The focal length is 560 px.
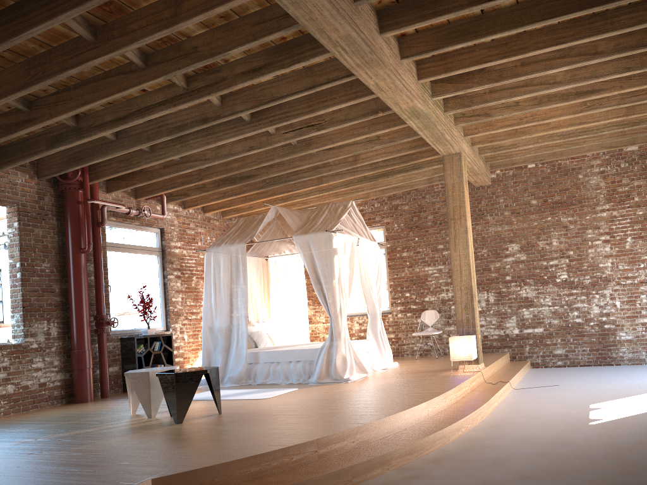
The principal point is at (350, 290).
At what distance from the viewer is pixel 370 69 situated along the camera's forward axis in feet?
16.6

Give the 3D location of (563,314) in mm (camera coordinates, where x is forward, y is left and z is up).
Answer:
(9882, -3773, -417)

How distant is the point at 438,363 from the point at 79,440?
5811mm

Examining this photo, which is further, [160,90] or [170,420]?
[160,90]

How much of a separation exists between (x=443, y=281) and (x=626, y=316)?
322 centimetres

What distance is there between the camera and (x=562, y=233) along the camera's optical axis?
390 inches

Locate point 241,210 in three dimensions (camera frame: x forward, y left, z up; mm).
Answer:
(11156, 2201, 1604)

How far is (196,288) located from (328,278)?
11.9ft

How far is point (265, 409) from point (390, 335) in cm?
565

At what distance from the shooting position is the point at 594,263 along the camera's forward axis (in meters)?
9.69

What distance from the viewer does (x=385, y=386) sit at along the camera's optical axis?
6839 mm

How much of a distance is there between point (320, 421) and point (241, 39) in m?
3.42

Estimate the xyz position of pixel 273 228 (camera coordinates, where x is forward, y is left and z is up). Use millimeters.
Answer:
(9436, 1314, 1057)

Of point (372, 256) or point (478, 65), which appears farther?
point (372, 256)

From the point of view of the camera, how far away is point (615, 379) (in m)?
7.96

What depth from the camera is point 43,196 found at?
7.64 m

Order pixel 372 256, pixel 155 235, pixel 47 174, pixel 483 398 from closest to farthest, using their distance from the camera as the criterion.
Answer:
pixel 483 398
pixel 47 174
pixel 372 256
pixel 155 235

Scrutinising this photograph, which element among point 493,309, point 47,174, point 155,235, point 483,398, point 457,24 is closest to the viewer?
point 457,24

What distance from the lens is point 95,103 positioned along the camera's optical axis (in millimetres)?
5577

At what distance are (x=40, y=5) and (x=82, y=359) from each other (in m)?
4.81

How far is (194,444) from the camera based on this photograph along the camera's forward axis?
171 inches

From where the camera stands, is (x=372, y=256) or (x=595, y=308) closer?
(x=372, y=256)

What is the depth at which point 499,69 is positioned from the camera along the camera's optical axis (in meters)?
6.29
